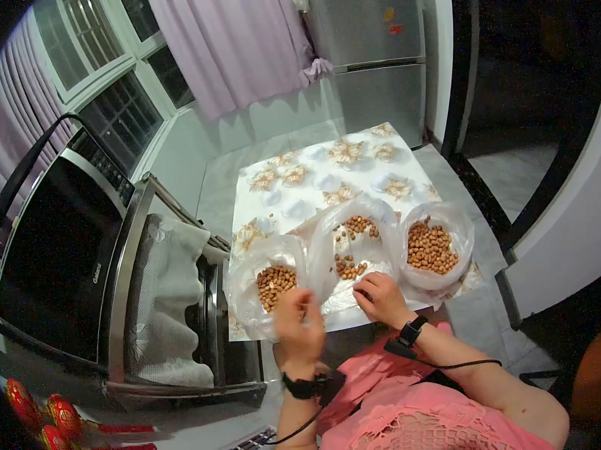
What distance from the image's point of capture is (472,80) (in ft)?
2.604

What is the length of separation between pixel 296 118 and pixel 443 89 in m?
1.122

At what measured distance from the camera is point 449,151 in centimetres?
120.2

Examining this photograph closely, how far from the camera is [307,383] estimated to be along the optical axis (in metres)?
0.306

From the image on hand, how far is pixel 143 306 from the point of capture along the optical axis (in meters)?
0.427

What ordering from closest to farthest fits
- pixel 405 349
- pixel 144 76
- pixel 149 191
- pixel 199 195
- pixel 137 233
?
pixel 405 349
pixel 137 233
pixel 149 191
pixel 144 76
pixel 199 195

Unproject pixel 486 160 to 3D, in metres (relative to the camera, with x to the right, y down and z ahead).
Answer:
(1.140, -0.393, 1.033)

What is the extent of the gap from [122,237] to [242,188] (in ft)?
1.458

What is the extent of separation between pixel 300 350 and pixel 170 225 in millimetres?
551

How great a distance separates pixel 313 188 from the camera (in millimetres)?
681

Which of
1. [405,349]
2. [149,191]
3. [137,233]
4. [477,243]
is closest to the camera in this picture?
[405,349]

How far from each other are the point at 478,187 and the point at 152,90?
2.427 metres

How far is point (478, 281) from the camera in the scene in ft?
1.295

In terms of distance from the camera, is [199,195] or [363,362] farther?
[199,195]

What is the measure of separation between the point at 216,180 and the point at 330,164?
1.415m

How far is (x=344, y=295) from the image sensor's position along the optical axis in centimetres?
48.3

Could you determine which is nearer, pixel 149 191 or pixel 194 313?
pixel 149 191

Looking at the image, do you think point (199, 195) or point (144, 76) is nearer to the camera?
point (144, 76)

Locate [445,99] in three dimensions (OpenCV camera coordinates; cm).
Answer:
(82.7, -72.3, 98.4)

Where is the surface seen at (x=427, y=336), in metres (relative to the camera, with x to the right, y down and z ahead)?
(0.236, 0.213, 0.349)

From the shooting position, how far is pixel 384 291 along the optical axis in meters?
0.413

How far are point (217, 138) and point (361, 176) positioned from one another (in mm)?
1522

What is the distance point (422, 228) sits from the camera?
502 mm
